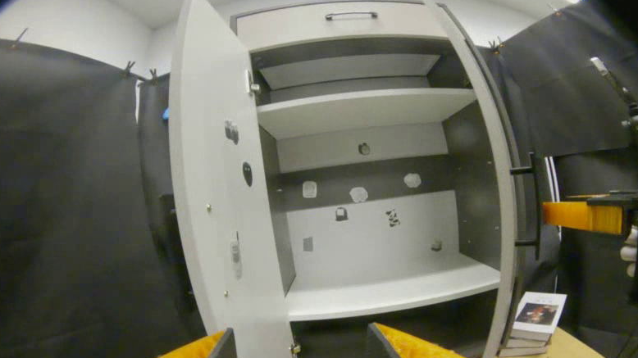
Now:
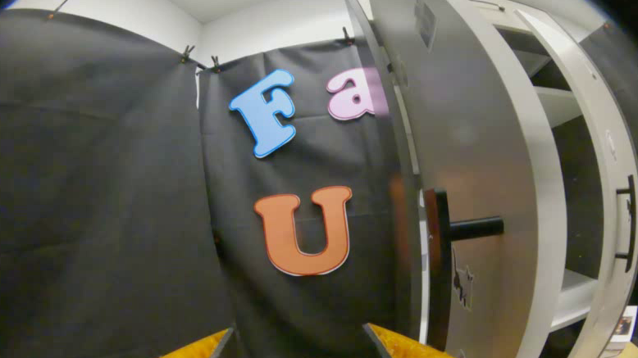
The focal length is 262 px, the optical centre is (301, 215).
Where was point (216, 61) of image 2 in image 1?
[154, 73]
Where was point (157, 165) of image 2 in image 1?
[102, 171]
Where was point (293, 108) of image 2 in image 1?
hidden
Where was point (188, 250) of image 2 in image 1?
[130, 240]
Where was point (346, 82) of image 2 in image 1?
hidden
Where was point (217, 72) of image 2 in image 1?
[155, 84]
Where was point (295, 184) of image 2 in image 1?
hidden
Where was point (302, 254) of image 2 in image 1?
hidden
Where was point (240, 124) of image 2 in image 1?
hidden
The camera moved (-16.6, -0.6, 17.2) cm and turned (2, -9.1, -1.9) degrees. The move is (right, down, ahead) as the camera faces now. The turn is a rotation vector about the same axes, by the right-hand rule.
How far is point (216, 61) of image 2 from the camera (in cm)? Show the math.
Match in image 1: (154, 73)
Lens distortion: too large to triangulate
Estimated depth ≈ 98.0 cm
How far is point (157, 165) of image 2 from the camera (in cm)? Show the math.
Match in image 1: (102, 171)
Lens distortion: too large to triangulate
Estimated depth ≈ 76.3 cm
